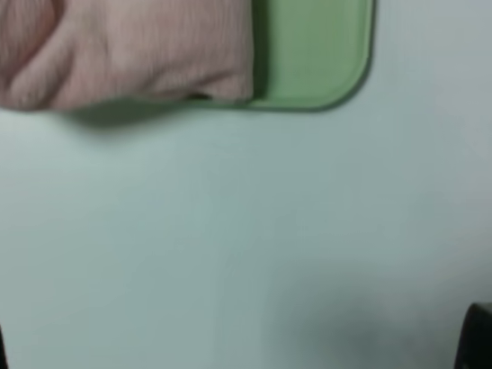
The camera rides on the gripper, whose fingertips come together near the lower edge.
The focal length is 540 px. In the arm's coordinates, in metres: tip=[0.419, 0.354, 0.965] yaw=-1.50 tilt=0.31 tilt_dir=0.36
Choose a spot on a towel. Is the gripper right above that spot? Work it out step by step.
Towel: pixel (15, 54)
Going straight down, the gripper lands at: (246, 226)
Error right in the picture ~ -0.117 m
Error up in the picture ~ 0.099 m
Picture right, in the arm's axes = (cos(yaw), sin(yaw)) = (cos(-1.50), sin(-1.50)) = (0.071, -0.997)
Picture up, in the arm's axes = (-sin(yaw), cos(yaw)) = (0.997, 0.071)
Move = error right * picture right + error up * picture up = -0.117 * (0.071, -0.997) + 0.099 * (0.997, 0.071) = (0.090, 0.124) m
New position = tip + move = (0.419, 0.354) + (0.090, 0.124) = (0.509, 0.478) m
Length of the move = sqrt(0.090**2 + 0.124**2) = 0.153 m
Lined up (within 0.02 m)? 0.153 >= 0.02, so no
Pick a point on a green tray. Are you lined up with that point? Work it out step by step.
Green tray: pixel (313, 49)
Going straight down, the gripper lands at: (246, 226)
Error right in the picture ~ 0.041 m
Error up in the picture ~ 0.112 m
Picture right, in the arm's axes = (cos(yaw), sin(yaw)) = (cos(-1.50), sin(-1.50)) = (0.071, -0.997)
Picture up, in the arm's axes = (-sin(yaw), cos(yaw)) = (0.997, 0.071)
Move = error right * picture right + error up * picture up = 0.041 * (0.071, -0.997) + 0.112 * (0.997, 0.071) = (0.115, -0.033) m
New position = tip + move = (0.419, 0.354) + (0.115, -0.033) = (0.534, 0.321) m
Length of the move = sqrt(0.115**2 + (-0.033)**2) = 0.120 m
Lined up (within 0.02 m)? 0.120 >= 0.02, so no
